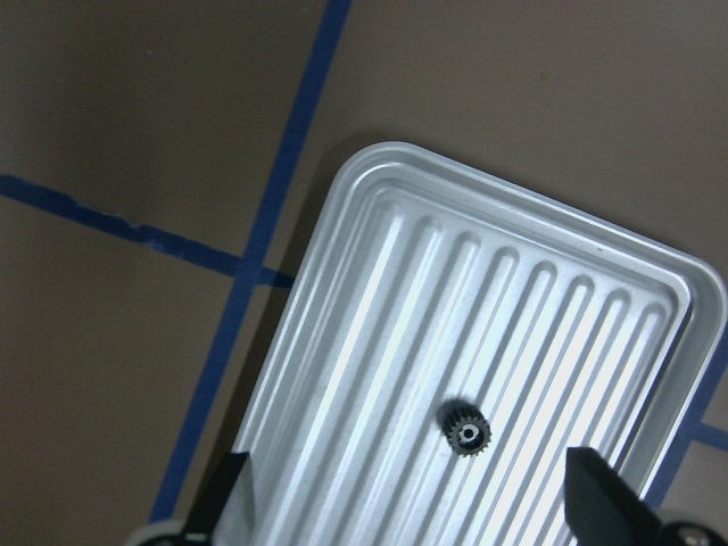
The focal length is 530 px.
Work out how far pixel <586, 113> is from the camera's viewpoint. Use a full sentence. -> The photo places pixel <586, 113> at a depth of 24.3 cm.
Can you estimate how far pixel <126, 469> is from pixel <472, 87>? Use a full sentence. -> Pixel <472, 87> and pixel <126, 469> are 24.3 cm apart.
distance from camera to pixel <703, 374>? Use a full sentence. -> Looking through the camera, pixel <703, 374> is about 26.8 cm away.
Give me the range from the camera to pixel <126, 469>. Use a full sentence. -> Relative to the camera, pixel <126, 469> sits at a depth of 25.5 cm.
